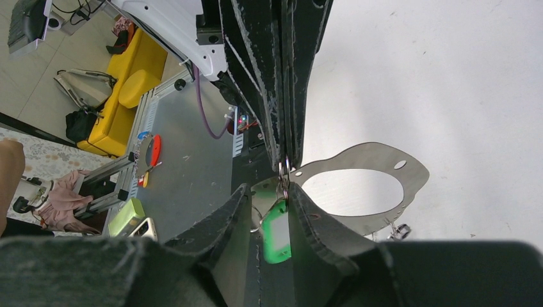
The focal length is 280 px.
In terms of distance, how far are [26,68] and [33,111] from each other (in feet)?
1.19

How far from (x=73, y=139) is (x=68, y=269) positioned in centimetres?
276.9

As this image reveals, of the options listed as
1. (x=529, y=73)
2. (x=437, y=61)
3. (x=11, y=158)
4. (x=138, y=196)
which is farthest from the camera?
(x=11, y=158)

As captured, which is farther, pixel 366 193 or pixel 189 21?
pixel 189 21

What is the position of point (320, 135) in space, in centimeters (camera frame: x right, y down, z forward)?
(8.9, -3.8, 50.7)

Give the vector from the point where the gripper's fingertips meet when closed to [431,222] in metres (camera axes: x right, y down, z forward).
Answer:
(0.205, 0.067, 0.201)

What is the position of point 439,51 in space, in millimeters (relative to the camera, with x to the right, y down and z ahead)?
(277, -172, 451)

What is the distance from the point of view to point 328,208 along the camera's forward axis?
433 millimetres

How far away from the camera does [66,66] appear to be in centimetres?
245.5

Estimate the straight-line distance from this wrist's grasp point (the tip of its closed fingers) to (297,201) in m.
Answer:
0.04

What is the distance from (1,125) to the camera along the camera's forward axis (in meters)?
1.98

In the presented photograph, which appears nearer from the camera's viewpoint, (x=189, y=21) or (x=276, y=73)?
(x=276, y=73)

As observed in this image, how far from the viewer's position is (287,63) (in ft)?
0.41

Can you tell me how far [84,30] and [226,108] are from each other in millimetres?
2878

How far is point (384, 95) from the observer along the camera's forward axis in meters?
0.47

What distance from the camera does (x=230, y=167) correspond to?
596mm

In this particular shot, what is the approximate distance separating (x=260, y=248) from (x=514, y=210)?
13.68 inches

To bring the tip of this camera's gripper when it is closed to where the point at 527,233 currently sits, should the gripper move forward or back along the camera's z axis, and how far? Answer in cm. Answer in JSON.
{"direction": "forward", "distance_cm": 14.8}

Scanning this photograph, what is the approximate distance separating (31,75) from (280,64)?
9.562ft

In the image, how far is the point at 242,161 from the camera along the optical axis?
582mm

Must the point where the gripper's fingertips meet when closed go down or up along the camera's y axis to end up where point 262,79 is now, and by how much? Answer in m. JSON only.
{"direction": "up", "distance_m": 0.053}

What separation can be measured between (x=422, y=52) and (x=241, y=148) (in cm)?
38.7

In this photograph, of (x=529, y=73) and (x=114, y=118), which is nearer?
(x=529, y=73)

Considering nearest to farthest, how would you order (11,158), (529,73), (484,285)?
(484,285) → (529,73) → (11,158)

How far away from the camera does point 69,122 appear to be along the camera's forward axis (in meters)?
2.33

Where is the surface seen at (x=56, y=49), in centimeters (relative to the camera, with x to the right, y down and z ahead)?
(-191.3, -94.5, 242.7)

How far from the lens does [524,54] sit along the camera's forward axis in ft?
1.24
